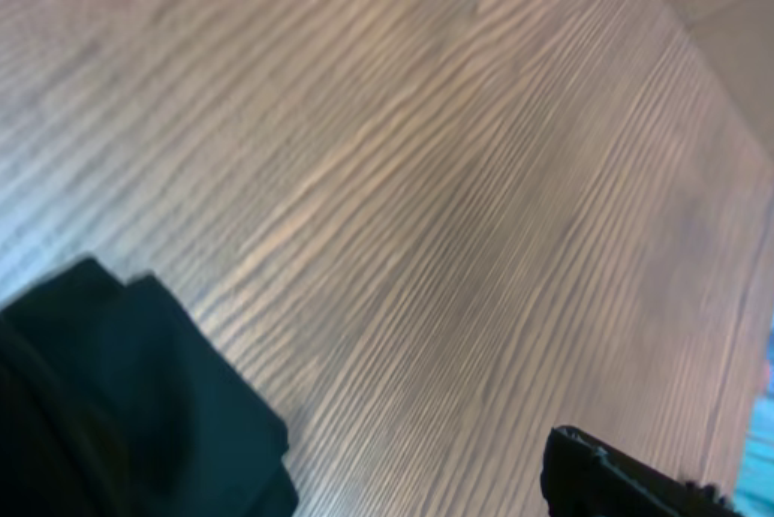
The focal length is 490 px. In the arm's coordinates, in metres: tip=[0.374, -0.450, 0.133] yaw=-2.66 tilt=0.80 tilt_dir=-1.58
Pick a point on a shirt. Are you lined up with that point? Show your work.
Shirt: at (157, 396)
Where the gripper would land if lowered straight down: (187, 412)
Offset right in the image ≈ -0.012 m
Offset up in the image ≈ 0.006 m
Image right, in the arm's axes = (cos(yaw), sin(yaw)) = (cos(-2.66), sin(-2.66)) = (-0.886, -0.463)
Image up, in the arm's axes = (-sin(yaw), cos(yaw)) = (0.463, -0.886)
Move = offset right * image right + offset up * image up = -0.012 * (-0.886, -0.463) + 0.006 * (0.463, -0.886) = (0.013, 0.000) m
Target = tip + move = (0.374, -0.450) + (0.013, 0.000) = (0.387, -0.450) m
Length of the move = sqrt(0.013^2 + 0.000^2) = 0.013 m
Lined up (within 0.02 m)? 0.013 < 0.02, so yes
